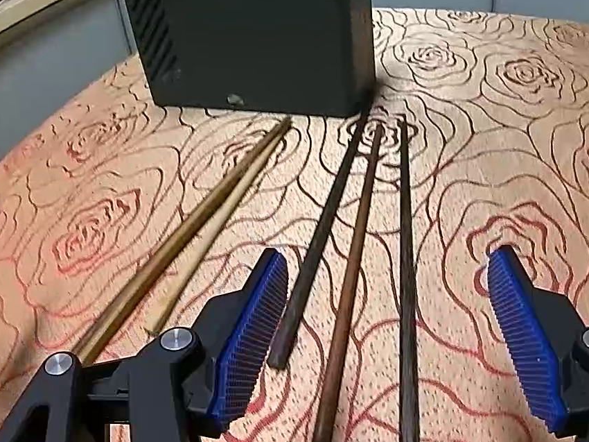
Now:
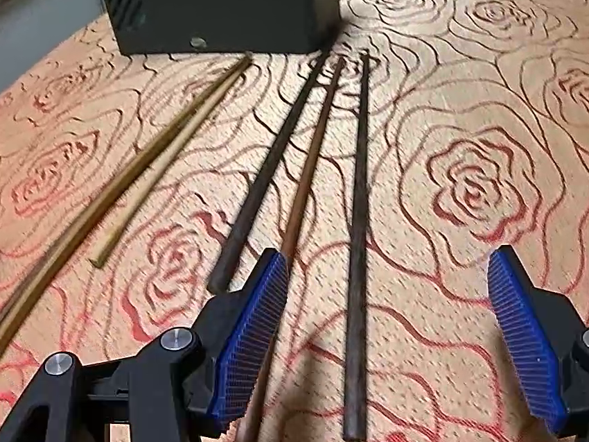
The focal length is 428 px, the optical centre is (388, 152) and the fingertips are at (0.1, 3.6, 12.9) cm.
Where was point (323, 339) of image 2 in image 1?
[378, 411]
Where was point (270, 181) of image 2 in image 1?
[320, 257]
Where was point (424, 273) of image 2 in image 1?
[467, 348]
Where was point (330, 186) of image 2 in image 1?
[377, 263]
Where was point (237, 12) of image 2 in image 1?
[275, 74]
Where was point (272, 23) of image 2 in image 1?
[310, 87]
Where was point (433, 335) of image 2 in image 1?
[476, 406]
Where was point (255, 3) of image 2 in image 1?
[294, 67]
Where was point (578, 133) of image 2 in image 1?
out of view
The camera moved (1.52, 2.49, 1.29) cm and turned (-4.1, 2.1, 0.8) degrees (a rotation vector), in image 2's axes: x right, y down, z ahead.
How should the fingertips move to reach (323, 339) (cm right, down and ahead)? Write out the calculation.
Match in image 1: (378, 411)
Lens distortion: too large to triangulate
Depth by eye ≈ 13.9 cm
Right of the camera ≈ -2.3 cm
Down from the camera ≈ 6.6 cm
From the fingertips = (right, down, depth) − fingertips = (-2.3, 6.6, 13.9) − (0.1, 3.6, 12.9) = (-2.4, 3.0, 1.0) cm
Would closing now pinch that exact spot? no
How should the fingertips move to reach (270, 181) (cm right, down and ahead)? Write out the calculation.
Match in image 1: (320, 257)
Lens distortion: small
Without the rotation = (320, 257) rotated by (4.1, -2.1, -0.8) degrees = (306, 227)
Parallax in y = 227 − 181 = 46 px
Pixels from centre = 227 − 152 = 75 px
Depth = (focal length × move down − pixels from centre × move ahead) ÷ parallax = (428 × 2.49 − 75 × 1.29) ÷ 46 = (1065.72 − 96.75) ÷ 46 = 968.97 ÷ 46 = 21.1 cm
Right of the camera ≈ -6.0 cm
Down from the camera ≈ 1.5 cm
From the fingertips = (right, down, depth) − fingertips = (-6.0, 1.5, 21.1) − (0.1, 3.6, 12.9) = (-6.1, -2.1, 8.2) cm
Would closing now pinch that exact spot? no
